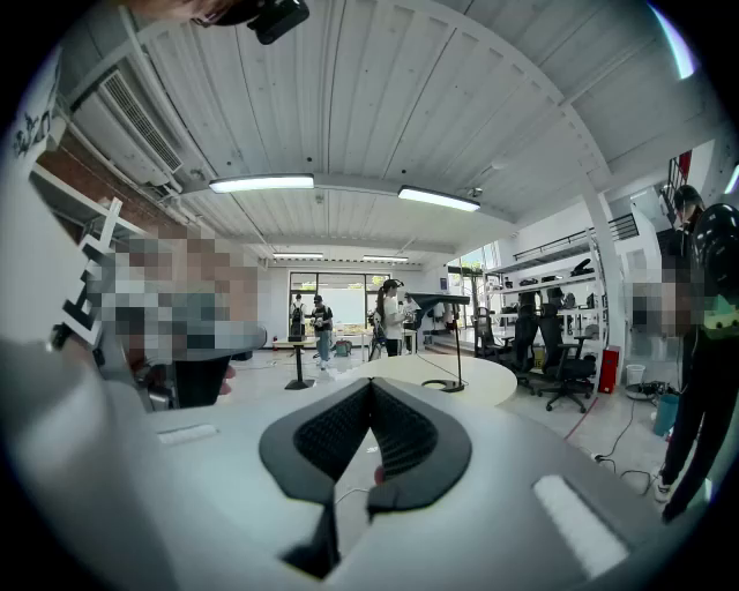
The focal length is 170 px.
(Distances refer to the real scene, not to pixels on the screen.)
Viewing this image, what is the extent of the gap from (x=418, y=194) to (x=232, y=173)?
2.002m

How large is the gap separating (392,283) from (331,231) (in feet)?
5.471

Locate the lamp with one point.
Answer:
(458, 348)

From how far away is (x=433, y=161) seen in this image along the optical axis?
4.694ft

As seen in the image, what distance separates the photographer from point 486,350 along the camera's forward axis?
6.444ft

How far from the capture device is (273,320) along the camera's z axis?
3983 mm

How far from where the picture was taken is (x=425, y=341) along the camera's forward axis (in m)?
4.525

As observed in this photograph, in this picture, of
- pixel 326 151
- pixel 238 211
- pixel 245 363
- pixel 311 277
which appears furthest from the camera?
pixel 311 277

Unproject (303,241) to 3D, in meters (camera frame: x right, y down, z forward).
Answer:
(-1.289, -0.983, 3.064)

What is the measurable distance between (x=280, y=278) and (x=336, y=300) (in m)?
1.562

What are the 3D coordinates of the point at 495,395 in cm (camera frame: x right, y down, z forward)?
(45.3, 37.0, 50.7)

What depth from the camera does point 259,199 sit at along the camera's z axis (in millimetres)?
1888

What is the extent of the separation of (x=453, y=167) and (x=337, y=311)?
12.208ft

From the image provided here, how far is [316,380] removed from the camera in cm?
229.1

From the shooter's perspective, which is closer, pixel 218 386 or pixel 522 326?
pixel 218 386

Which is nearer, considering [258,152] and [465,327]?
[258,152]

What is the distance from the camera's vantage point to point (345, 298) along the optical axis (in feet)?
14.235

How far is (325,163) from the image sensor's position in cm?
146.1
